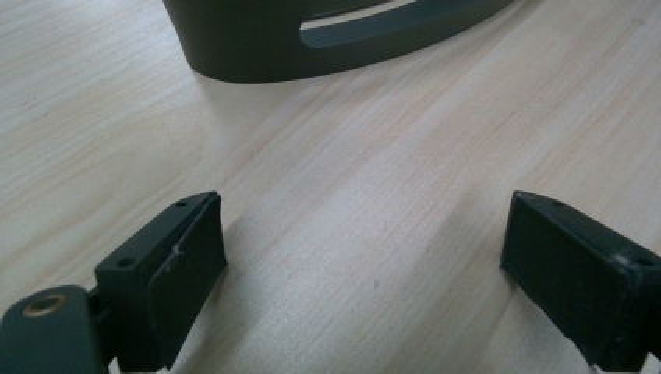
Prompt: Which object lies further away from the lens, the spot at pixel x=590, y=257 or the spot at pixel x=205, y=134?
Response: The spot at pixel x=205, y=134 is the farther one.

Prompt: Which object lies further away from the lens, the spot at pixel x=555, y=91 or the spot at pixel x=448, y=231?
Response: The spot at pixel x=555, y=91 is the farther one.

Prompt: How much distance separates the camera from the spot at pixel x=379, y=178? [m]
Response: About 0.128 m.

Prompt: If you stretched a string from the spot at pixel x=379, y=178 straight to the spot at pixel x=555, y=91, how long would it be? [m]
Response: The distance is about 0.084 m.

Prompt: How far would I have to move to get from the spot at pixel x=205, y=134 to the spot at pixel x=590, y=257 in a straight line? [m]
Response: Straight line: 0.130 m.

Prompt: Find the distance between the spot at pixel x=357, y=137 and the spot at pixel x=448, y=231. [m]
Response: They're about 0.050 m apart.

Prompt: distance camera the spot at pixel x=357, y=137
[m]
Response: The spot at pixel x=357, y=137 sits about 0.137 m away.

